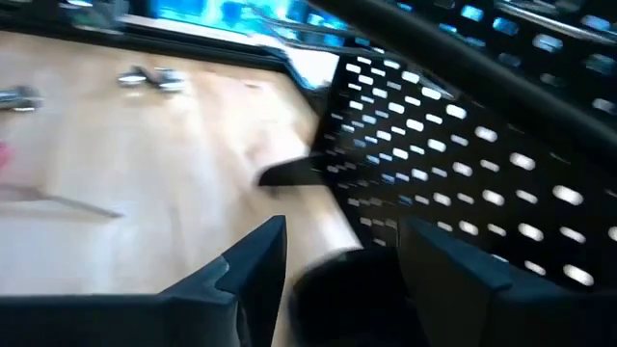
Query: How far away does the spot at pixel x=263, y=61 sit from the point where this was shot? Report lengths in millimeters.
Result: 599
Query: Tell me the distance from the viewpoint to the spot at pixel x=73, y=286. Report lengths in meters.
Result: 0.200
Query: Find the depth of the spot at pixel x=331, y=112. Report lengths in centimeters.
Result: 32.0
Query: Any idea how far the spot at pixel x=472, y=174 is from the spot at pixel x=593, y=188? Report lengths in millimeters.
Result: 57
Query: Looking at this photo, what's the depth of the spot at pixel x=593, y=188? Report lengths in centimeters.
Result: 13.2
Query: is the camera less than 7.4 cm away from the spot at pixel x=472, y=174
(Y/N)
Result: N
